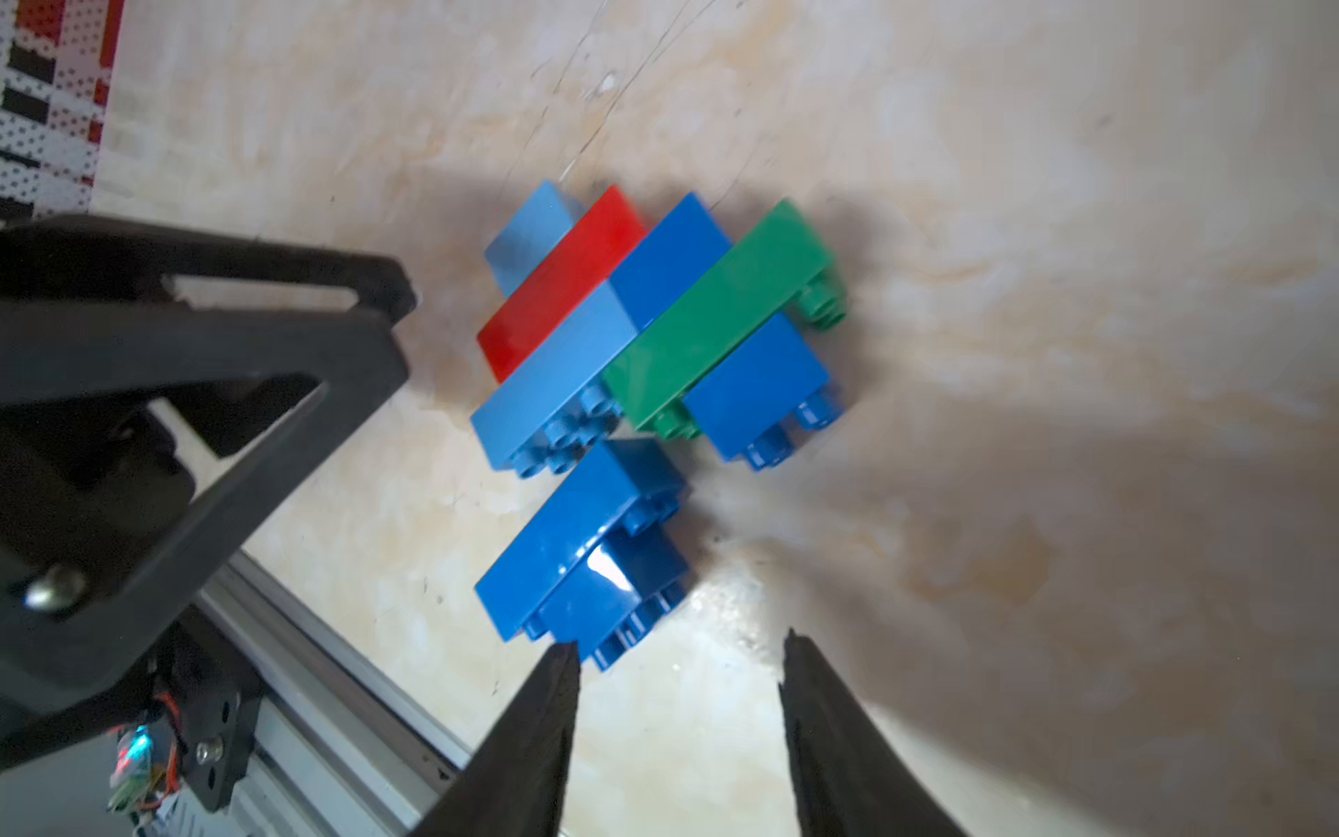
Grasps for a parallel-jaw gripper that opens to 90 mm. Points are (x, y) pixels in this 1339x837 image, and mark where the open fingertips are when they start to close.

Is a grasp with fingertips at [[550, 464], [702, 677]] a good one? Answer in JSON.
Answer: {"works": false, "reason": "blocked"}

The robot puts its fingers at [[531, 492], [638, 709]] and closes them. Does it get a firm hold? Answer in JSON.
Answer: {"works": true}

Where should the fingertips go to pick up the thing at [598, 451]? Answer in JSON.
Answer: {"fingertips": [[525, 506], [712, 643]]}

